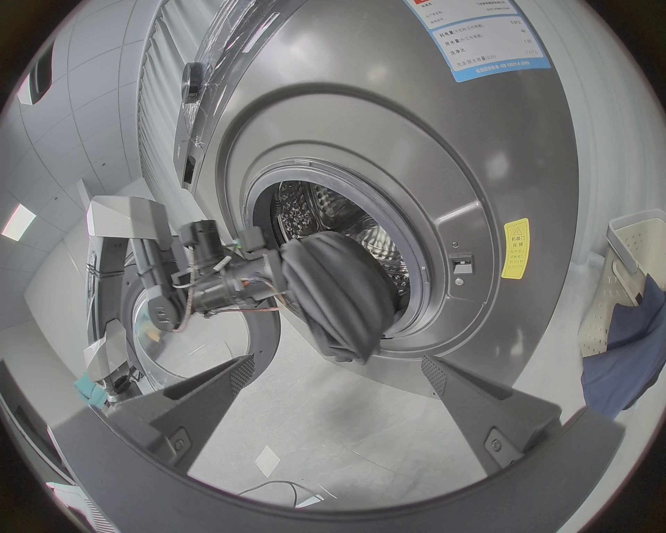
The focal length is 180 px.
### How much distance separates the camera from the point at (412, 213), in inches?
5.7 inches

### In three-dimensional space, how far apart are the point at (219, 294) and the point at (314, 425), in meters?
0.562 meters

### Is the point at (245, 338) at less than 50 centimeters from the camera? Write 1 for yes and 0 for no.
1

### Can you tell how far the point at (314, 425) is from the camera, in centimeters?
47.3 centimeters

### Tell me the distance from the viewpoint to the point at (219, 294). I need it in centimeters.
20.8 centimeters

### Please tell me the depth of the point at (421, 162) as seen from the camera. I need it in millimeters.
113 millimeters

